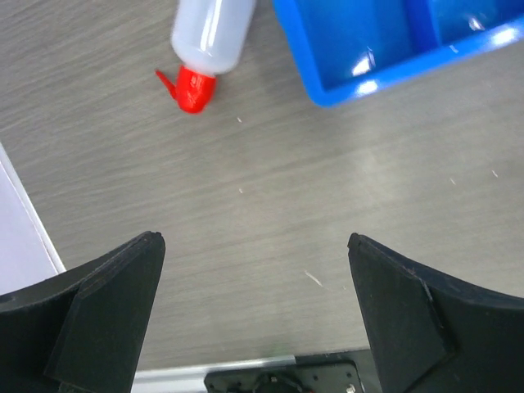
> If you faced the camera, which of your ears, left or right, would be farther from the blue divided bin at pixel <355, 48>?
right
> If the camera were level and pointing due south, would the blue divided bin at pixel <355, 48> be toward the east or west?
west
